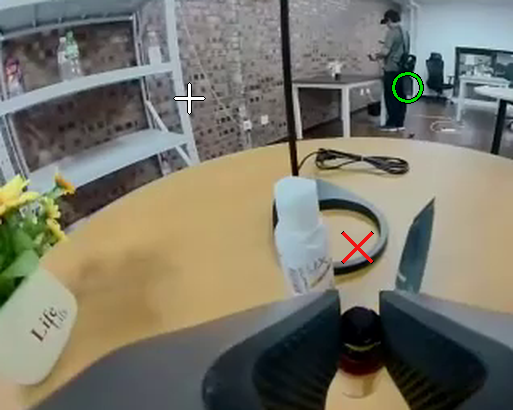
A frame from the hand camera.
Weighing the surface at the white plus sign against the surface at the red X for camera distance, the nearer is the surface at the red X.
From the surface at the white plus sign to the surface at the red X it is 215.0 centimeters.
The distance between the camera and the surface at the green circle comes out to 249.9 centimeters.
